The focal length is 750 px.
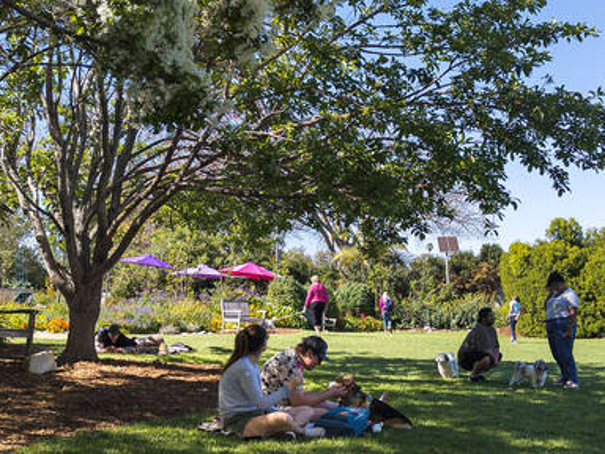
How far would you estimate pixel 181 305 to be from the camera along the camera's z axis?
25593 millimetres

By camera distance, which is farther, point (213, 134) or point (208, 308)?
point (208, 308)

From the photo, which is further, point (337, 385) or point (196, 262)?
point (196, 262)

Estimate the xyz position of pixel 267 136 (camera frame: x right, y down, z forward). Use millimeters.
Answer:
(-449, -1176, 9633)

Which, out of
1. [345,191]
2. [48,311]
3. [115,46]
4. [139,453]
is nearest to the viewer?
[115,46]

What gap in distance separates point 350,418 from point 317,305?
1647 centimetres

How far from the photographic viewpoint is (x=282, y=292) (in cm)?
2868

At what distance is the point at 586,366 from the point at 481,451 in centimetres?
917

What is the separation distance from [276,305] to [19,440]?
2248 centimetres

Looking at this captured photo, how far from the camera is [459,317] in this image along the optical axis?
30499 millimetres

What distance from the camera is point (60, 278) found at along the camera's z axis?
35.4 feet

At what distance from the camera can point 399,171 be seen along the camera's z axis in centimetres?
939

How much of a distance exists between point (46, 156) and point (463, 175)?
6521 mm

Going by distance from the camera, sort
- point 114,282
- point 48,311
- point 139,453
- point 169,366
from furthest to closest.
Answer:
point 114,282
point 48,311
point 169,366
point 139,453

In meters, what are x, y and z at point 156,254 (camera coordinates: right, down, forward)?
(-6.42, 1.18, 33.80)

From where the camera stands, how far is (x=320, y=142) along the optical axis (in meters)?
8.73

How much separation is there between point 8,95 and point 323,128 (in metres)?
4.70

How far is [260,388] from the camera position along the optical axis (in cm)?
627

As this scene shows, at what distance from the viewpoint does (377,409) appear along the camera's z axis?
265 inches

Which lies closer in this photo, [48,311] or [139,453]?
[139,453]

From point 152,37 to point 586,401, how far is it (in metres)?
6.93

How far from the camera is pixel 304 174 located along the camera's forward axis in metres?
9.02

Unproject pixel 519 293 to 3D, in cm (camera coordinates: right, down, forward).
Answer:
(838, 258, 2853)
